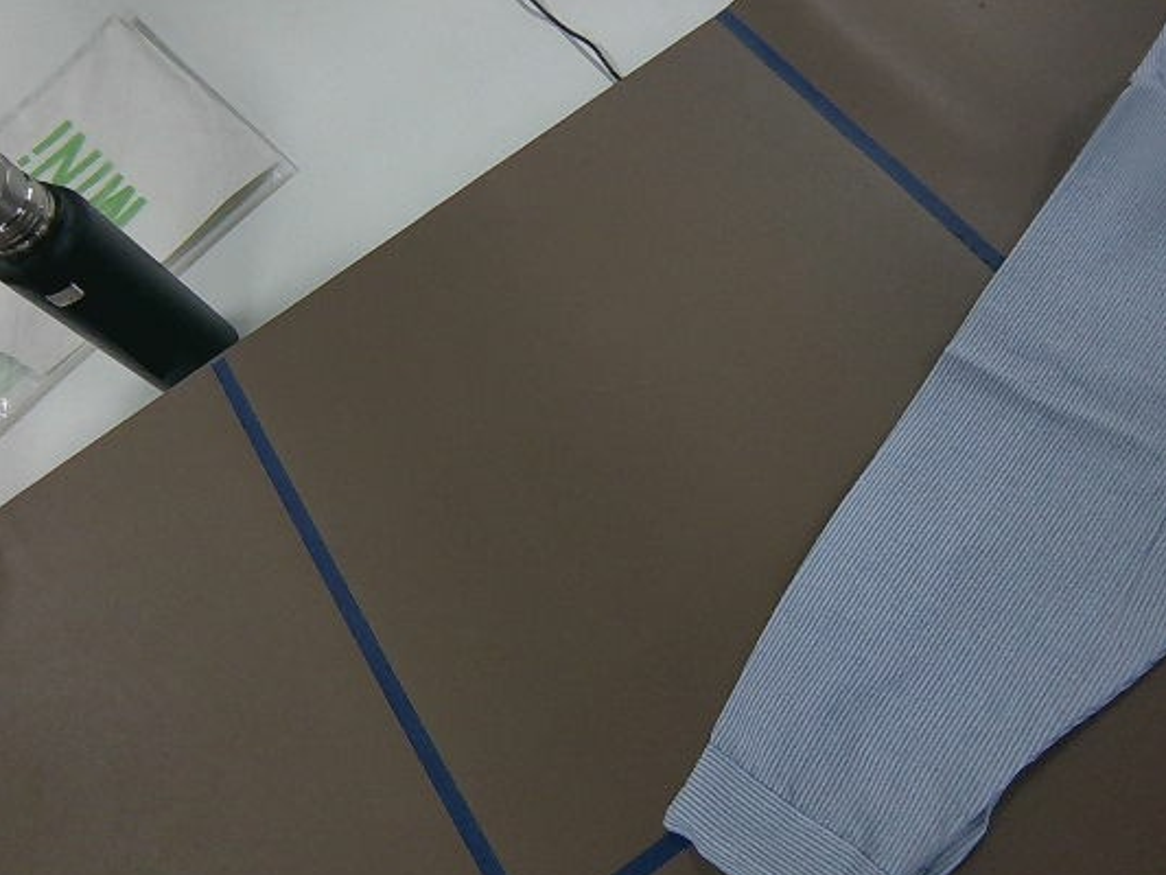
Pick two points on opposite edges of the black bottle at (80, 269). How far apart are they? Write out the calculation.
Actual span ~ 6.5 cm
Edge pixels: (46, 310), (115, 228)
Span in the image = sqrt((115 - 46)**2 + (310 - 228)**2) = 107 px
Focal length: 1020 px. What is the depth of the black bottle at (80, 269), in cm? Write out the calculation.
Depth = focal length * actual span / span in the image = 1020 * 6.5 / 107 = 62.0 cm
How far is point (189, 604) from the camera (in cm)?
58.1
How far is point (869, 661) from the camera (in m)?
0.492
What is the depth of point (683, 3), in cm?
82.3
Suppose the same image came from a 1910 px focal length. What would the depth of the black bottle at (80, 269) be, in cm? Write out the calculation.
Depth = focal length * actual span / span in the image = 1910 * 6.5 / 107 = 116.0 cm
